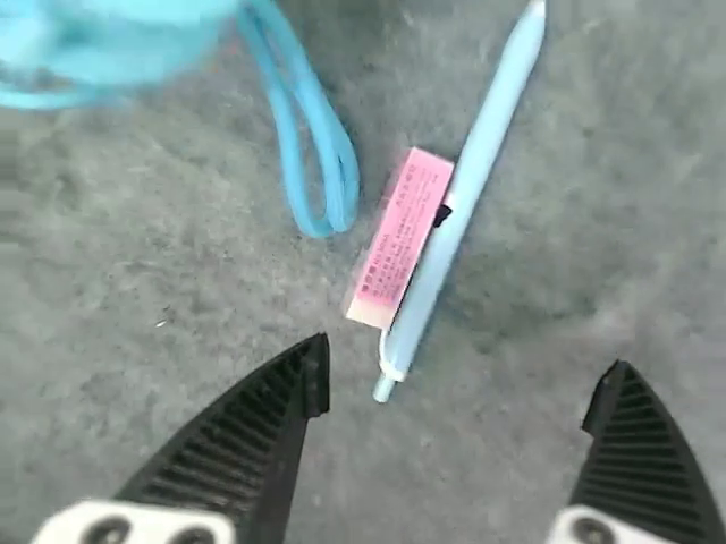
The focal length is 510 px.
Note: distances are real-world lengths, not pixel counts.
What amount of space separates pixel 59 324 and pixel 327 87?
120mm

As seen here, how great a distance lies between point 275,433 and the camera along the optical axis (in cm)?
9.6

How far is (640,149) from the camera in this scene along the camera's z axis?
184mm

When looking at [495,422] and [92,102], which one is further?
[495,422]

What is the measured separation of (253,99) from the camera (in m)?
0.168

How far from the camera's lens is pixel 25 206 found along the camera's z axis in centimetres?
16.5

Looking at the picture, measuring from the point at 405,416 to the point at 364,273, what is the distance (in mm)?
61

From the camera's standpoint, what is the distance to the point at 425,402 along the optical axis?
0.190 m

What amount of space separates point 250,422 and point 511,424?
127mm

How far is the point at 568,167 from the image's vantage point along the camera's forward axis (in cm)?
18.2

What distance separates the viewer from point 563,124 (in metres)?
0.180

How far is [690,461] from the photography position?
0.290 feet

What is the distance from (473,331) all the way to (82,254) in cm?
13.7

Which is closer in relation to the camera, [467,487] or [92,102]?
[92,102]

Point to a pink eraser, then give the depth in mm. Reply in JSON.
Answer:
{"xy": [399, 237], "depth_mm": 166}

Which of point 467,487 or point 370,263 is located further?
point 467,487

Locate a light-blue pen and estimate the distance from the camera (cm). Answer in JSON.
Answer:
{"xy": [459, 204], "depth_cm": 17.0}

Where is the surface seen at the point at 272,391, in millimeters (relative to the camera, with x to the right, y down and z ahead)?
(-21, 25, 108)

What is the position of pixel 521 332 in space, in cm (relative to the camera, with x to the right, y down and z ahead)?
(5.4, 2.2, 19.0)
